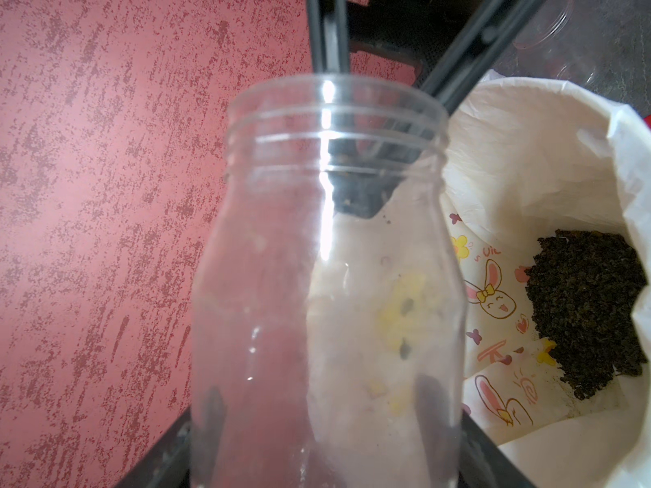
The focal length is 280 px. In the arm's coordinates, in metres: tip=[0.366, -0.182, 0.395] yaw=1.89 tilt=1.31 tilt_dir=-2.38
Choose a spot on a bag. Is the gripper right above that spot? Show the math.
Bag: at (524, 139)
Spot straight below the gripper: (579, 417)
Error right in the image ≈ 0.061 m, after correcting for the viewing angle (in raw pixels, the point is left of the landing spot)
Error up in the image ≈ 0.163 m
Image right, in the arm's axes = (cos(yaw), sin(yaw)) = (cos(1.89), sin(1.89)) = (-0.314, 0.949)
Image up, in the arm's axes = (-sin(yaw), cos(yaw)) = (-0.949, -0.314)
Move = error right × image right + error up × image up = 0.061 × (-0.314, 0.949) + 0.163 × (-0.949, -0.314) = (-0.174, 0.007) m
Goal = tip + move = (0.366, -0.182) + (-0.174, 0.007) = (0.192, -0.175) m
Length of the move = √((-0.174)² + 0.007²) = 0.174 m
Lined up (within 0.02 m)? 0.174 ≥ 0.02, so no
